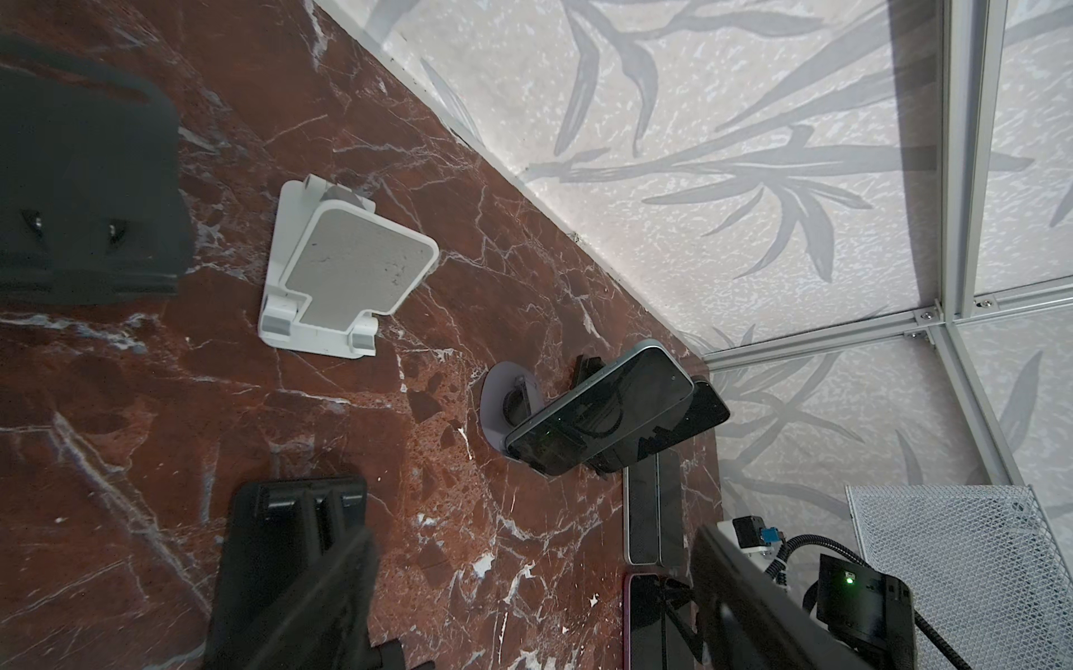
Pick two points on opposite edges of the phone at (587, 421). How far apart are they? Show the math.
Actual size ≈ 14.5 cm
Edge pixels: (527, 463), (676, 361)
Size in pixels = sqrt((676 - 527)^2 + (463 - 361)^2) = 181 px
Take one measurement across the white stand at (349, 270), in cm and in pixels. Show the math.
Actual size ≈ 9.8 cm
Edge pixels: (269, 257), (419, 282)
Size in pixels = sqrt((419 - 269)^2 + (282 - 257)^2) = 152 px
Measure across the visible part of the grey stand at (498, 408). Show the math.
Actual size ≈ 7.3 cm
Edge pixels: (481, 428), (530, 372)
Size in pixels = sqrt((530 - 481)^2 + (428 - 372)^2) = 74 px
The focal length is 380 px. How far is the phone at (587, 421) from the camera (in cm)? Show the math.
Distance = focal length * actual size / size in pixels = 380 * 14.5 / 181 = 30.4 cm
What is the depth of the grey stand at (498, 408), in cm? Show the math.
Distance = focal length * actual size / size in pixels = 380 * 7.3 / 74 = 37.5 cm
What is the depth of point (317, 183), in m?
0.25
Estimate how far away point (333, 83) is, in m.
0.30
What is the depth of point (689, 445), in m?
0.65
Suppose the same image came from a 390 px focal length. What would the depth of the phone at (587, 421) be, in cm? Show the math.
Distance = focal length * actual size / size in pixels = 390 * 14.5 / 181 = 31.2 cm
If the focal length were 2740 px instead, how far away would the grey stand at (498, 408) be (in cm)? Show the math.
Distance = focal length * actual size / size in pixels = 2740 * 7.3 / 74 = 270.3 cm
